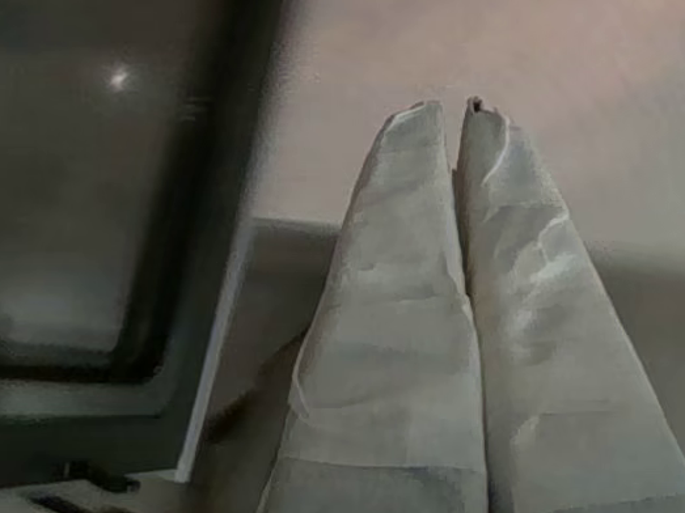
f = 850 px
What's the z-distance of the spot at pixel (354, 34) from the camera? About 49.4 cm.
Tell me the distance between the camera and the spot at pixel (582, 148). About 42.7 cm.
Taking 24 cm as the threshold, is the spot at pixel (571, 96) beyond it from the camera? Return a boolean. True
how far away is the spot at pixel (672, 176) from the camera in this shot About 40.8 cm.
Guess how far the spot at pixel (555, 45) is from the lens. About 44.0 cm.
